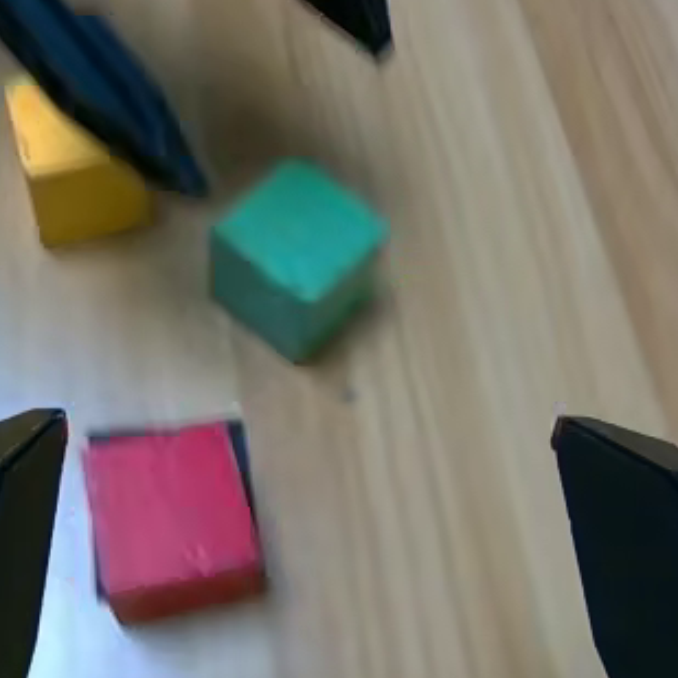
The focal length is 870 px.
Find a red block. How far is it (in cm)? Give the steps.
Location: (170, 505)
Endpoints: (94, 535), (249, 504)
Span in the image = √((249 − 94)² + (535 − 504)²) = 158 px
Physical span ≈ 4.1 cm
Distance = focal length × physical span / span in the image = 870 × 4.1 / 158 = 22.6 cm
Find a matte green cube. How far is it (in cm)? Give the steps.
Location: (297, 249)
Endpoints: (239, 320), (353, 196)
Span in the image = √((353 − 239)² + (320 − 196)²) = 168 px
Physical span ≈ 5.4 cm
Distance = focal length × physical span / span in the image = 870 × 5.4 / 168 = 28.0 cm
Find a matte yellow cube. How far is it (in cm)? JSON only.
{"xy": [86, 194], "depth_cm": 28.7}
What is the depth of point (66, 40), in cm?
21.3
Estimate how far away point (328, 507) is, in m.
0.27
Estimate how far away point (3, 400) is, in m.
0.28
